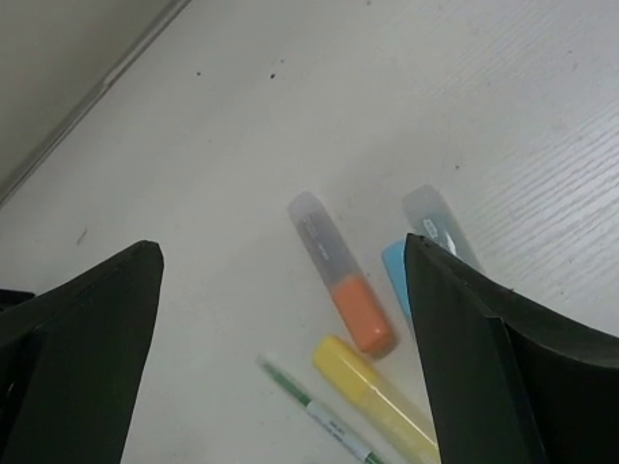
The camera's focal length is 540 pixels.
The camera sees the thin green pen seen at (x=323, y=417) at a depth of 33.2 cm.
The camera is separated from the yellow highlighter seen at (x=372, y=394) by 30.2 cm.
Measured in 3D, the distance from the orange highlighter seen at (x=363, y=315) to the yellow highlighter seen at (x=372, y=394) is 4.4 cm.
The actual length of the orange highlighter seen at (x=363, y=315) is close to 12.3 cm.
